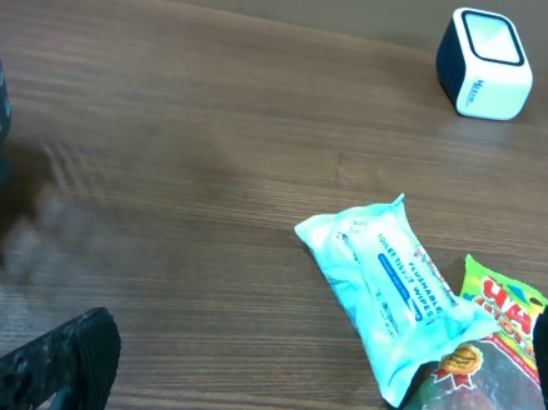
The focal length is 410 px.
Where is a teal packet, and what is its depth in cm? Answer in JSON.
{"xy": [412, 318], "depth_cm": 22.2}
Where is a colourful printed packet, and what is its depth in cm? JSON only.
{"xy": [484, 378], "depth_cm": 21.7}
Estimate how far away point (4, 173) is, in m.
0.278
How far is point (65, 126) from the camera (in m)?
0.334
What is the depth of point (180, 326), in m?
0.234
